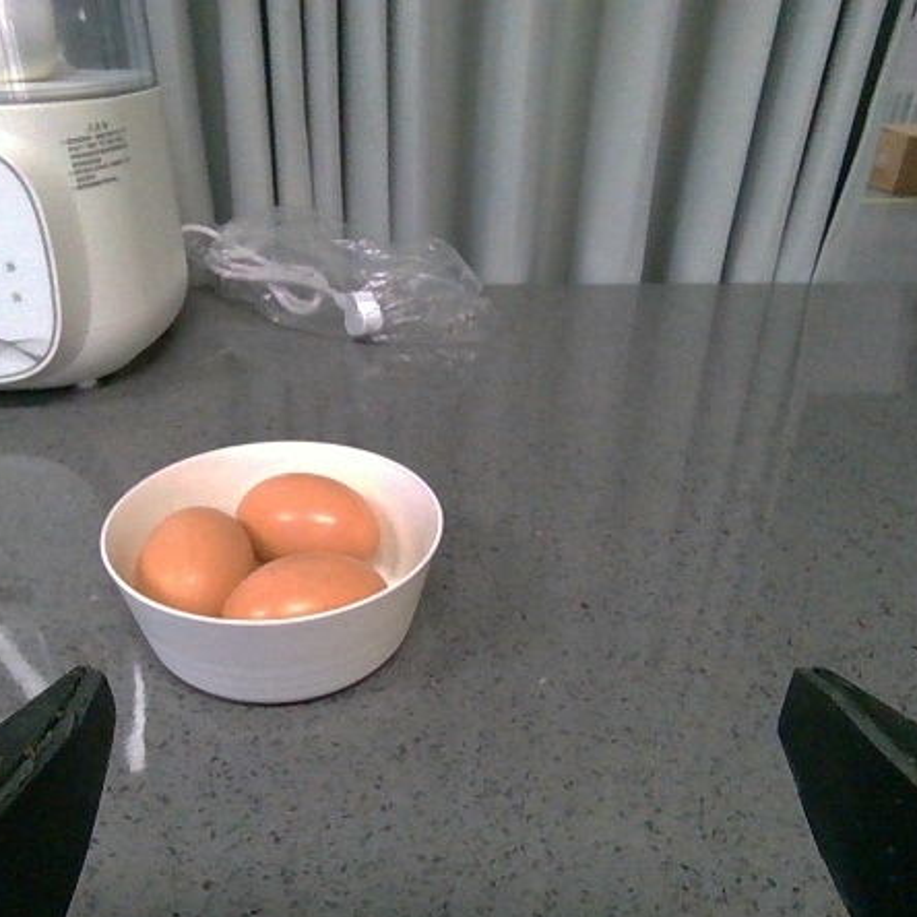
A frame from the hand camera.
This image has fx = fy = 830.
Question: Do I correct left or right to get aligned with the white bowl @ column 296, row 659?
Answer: left

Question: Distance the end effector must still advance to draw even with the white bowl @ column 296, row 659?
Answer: 0.117 m

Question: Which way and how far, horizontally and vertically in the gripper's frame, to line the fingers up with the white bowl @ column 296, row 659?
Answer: 0.029 m to the left; 0.096 m down

